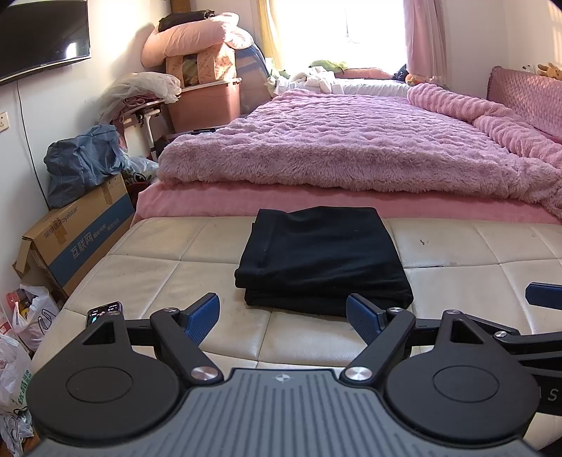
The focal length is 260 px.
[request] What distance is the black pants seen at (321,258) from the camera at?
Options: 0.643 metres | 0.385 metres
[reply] 0.385 metres
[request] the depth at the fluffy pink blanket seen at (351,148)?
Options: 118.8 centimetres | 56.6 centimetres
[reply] 56.6 centimetres
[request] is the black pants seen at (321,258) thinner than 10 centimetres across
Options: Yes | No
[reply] No
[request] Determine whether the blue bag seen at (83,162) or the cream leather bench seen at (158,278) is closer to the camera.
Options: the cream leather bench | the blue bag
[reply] the cream leather bench
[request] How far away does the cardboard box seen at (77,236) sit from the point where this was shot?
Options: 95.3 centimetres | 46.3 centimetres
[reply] 95.3 centimetres
